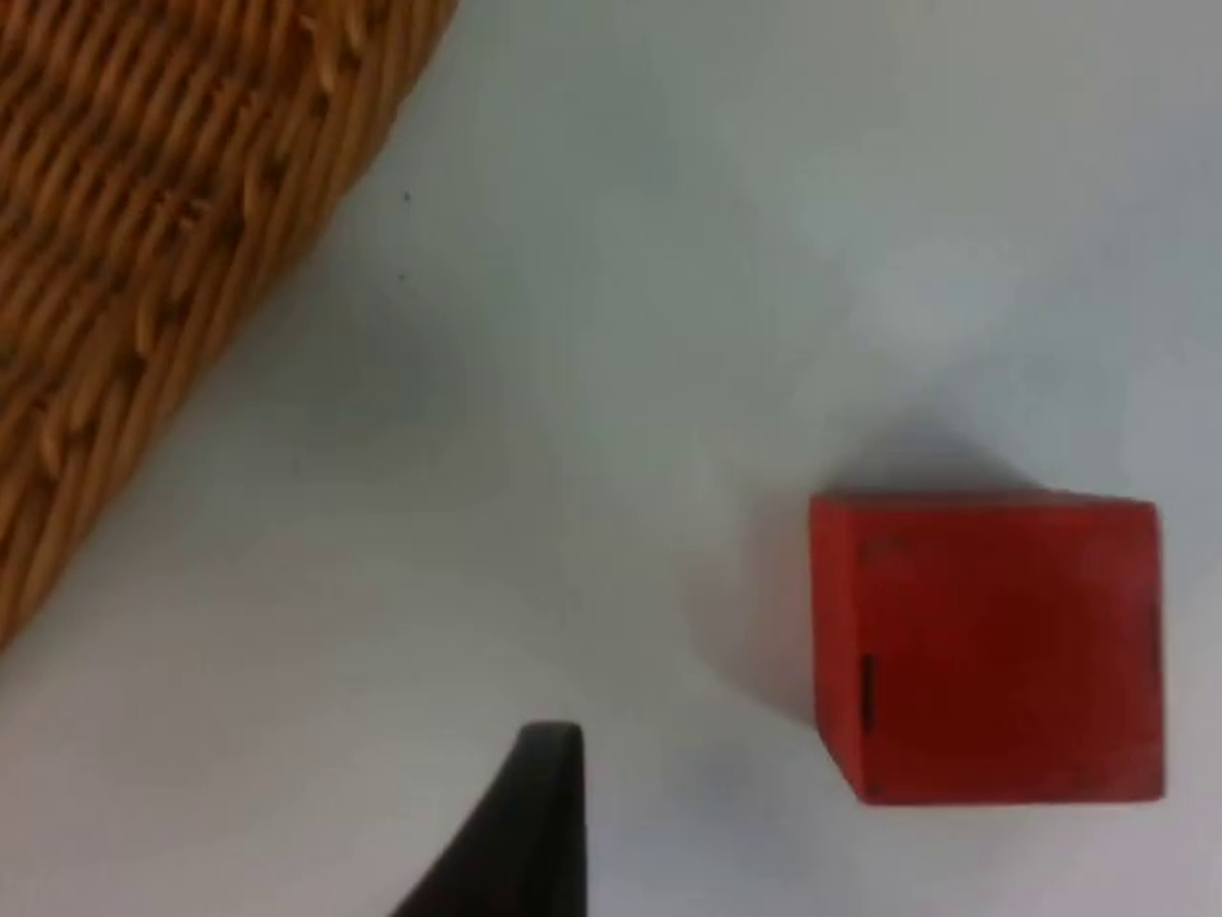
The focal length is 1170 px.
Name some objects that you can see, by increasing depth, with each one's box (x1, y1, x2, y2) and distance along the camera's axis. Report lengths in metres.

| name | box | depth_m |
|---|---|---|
| red cube | [810, 493, 1165, 804] | 0.185 |
| brown wicker basket | [0, 0, 456, 646] | 0.221 |

